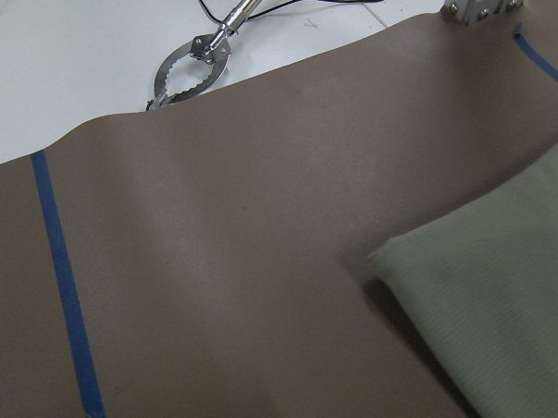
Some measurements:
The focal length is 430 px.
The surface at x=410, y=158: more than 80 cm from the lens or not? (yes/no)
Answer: no
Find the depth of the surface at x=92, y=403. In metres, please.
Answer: around 0.228 m
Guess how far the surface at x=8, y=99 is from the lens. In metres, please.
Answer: around 0.508 m
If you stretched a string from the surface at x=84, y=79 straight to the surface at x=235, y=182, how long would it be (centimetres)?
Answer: around 33.0 cm
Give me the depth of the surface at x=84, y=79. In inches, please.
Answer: around 20.6 in
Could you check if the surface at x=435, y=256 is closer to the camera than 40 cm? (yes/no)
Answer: yes
